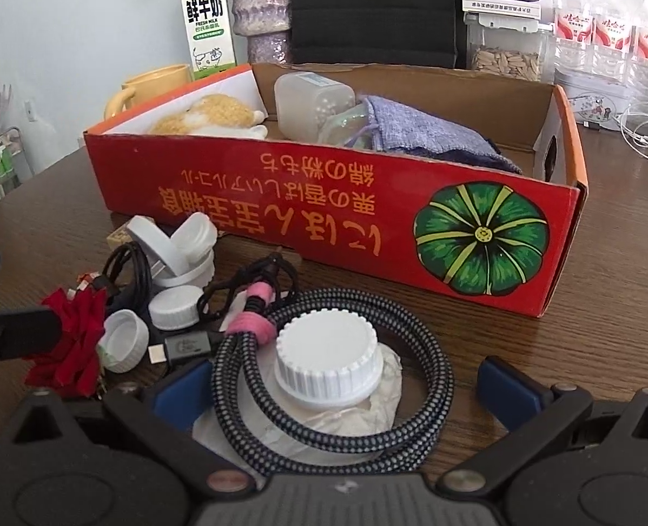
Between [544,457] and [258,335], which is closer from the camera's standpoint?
[544,457]

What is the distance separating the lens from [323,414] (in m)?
0.131

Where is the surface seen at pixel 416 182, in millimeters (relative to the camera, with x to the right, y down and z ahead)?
(38, -33, 160)

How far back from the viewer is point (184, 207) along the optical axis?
0.245 metres

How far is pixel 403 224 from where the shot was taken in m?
0.176

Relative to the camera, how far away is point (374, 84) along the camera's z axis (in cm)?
36.3

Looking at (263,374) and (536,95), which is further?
(536,95)

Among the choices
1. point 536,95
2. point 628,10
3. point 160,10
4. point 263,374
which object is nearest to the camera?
point 263,374

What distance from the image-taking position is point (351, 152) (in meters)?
0.166

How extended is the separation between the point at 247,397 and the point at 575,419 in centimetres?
10.7

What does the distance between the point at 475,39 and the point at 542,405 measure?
1.667 feet

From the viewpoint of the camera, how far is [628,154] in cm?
34.1

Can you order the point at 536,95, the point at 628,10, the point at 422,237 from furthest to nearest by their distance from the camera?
the point at 628,10
the point at 536,95
the point at 422,237

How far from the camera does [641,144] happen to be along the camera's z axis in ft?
1.197

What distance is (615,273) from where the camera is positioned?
0.192m

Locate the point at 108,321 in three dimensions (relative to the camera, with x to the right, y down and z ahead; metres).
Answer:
(-0.101, 0.027, 0.167)

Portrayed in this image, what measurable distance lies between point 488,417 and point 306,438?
70 mm

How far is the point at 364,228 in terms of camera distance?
0.618 ft

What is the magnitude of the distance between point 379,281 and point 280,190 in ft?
0.222

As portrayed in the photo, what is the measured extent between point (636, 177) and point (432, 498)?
39.3 centimetres

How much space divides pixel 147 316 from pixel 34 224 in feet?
0.782

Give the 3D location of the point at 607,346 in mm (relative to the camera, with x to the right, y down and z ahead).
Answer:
(133, 40, 153)

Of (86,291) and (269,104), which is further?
(269,104)
